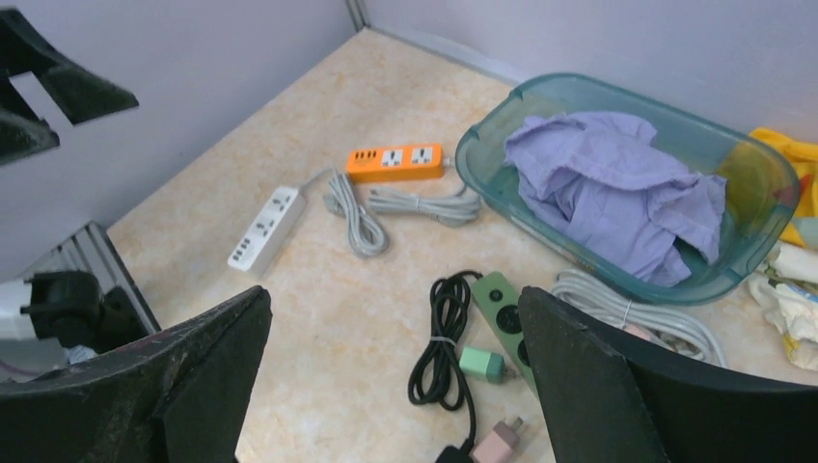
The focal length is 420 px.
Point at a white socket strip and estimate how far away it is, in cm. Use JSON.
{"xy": [257, 248], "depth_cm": 64.4}
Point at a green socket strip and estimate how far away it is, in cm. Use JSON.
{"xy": [495, 294], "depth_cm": 51.5}
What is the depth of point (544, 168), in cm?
55.6
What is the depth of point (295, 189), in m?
0.690
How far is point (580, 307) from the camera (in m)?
0.503
